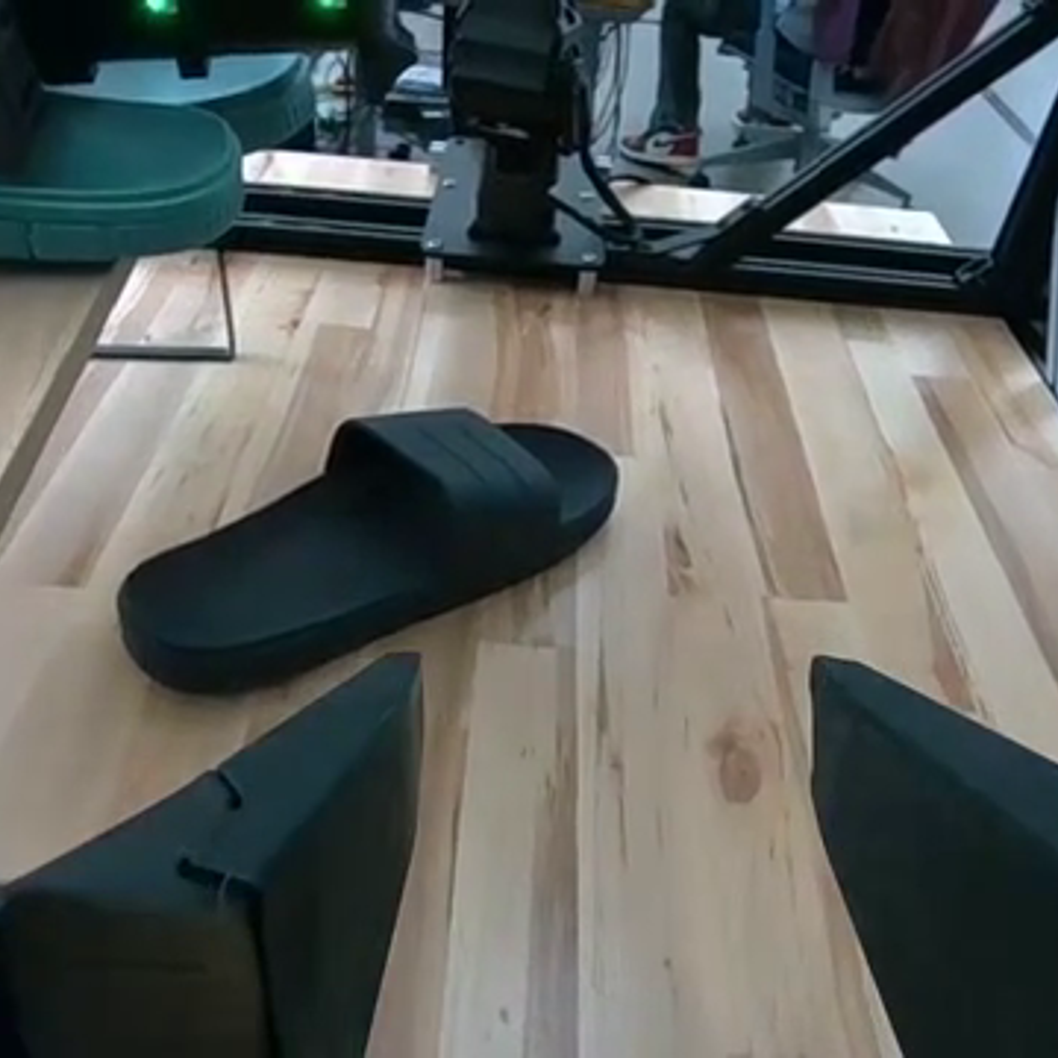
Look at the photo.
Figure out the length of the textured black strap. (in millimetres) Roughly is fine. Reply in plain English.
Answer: It's about 102 mm long.
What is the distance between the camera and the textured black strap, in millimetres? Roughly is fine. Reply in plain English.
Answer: The depth is 427 mm.
